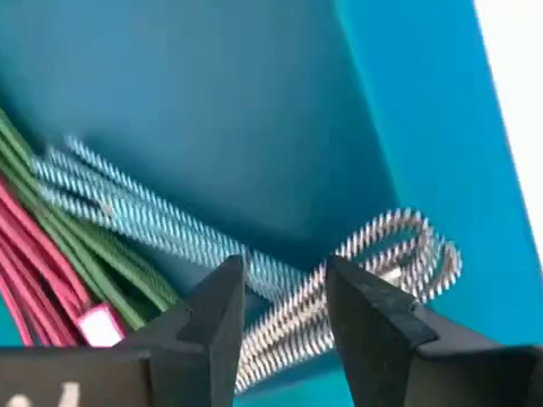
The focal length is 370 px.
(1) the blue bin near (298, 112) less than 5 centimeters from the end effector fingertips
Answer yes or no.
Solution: no
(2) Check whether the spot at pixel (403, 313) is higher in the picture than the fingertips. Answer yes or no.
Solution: no
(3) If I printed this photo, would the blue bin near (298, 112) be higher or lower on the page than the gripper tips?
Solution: higher
